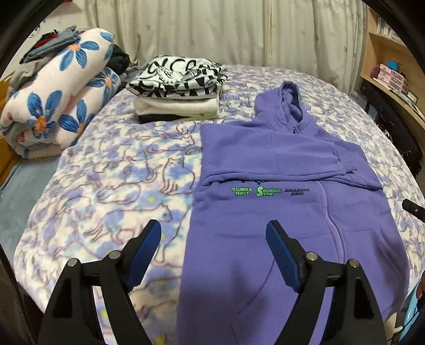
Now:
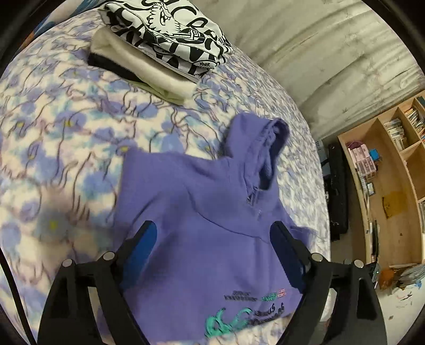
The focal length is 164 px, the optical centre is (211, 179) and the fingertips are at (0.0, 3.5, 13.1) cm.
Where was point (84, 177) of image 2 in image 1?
[169, 169]
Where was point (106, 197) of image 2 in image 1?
[187, 176]
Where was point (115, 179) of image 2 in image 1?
[191, 165]
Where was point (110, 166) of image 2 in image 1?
[184, 161]
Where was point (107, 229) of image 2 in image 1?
[192, 192]
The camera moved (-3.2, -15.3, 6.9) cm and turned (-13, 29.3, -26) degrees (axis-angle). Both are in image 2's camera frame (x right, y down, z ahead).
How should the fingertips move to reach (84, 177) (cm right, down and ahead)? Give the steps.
Same point in image 1: (169, 169)
Lens distortion: large, but it has little effect on this depth
Without the rotation = (169, 169) rotated by (13, -29.3, 26) degrees = (75, 72)
Shift in y = 72 - 177 = -105 px
Pixels from centre = 72 - 179 = -107 px
Depth = (focal length * move down - pixels from centre * move ahead) / shift = (164 * (-15.3) - (-107) * 6.9) / (-105) = (-2509.2 - (-738.3)) / (-105) = -1770.9 / (-105) = 16.9 cm
Right of the camera: about -16.7 cm
Down from the camera: about -0.3 cm
Offset = (right, down, depth) - fingertips = (-16.7, -0.3, 16.9) - (0.0, 3.5, 13.1) = (-16.7, -3.8, 3.8) cm
Between the fingers? no
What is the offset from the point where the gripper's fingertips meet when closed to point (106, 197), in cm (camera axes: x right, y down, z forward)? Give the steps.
Same point in image 1: (187, 176)
Lens distortion: large, but it has little effect on this depth
Without the rotation = (187, 176) rotated by (13, -29.3, 26) degrees = (100, 97)
Shift in y = 97 - 197 = -100 px
Pixels from centre = 97 - 179 = -82 px
Depth = (focal length * move down - pixels from centre * move ahead) / shift = (164 * (-15.3) - (-82) * 6.9) / (-100) = (-2509.2 - (-565.8)) / (-100) = -1943.4 / (-100) = 19.4 cm
Right of the camera: about -14.6 cm
Down from the camera: about 2.5 cm
Offset = (right, down, depth) - fingertips = (-14.6, 2.5, 19.4) - (0.0, 3.5, 13.1) = (-14.6, -1.0, 6.3) cm
Between the fingers? no
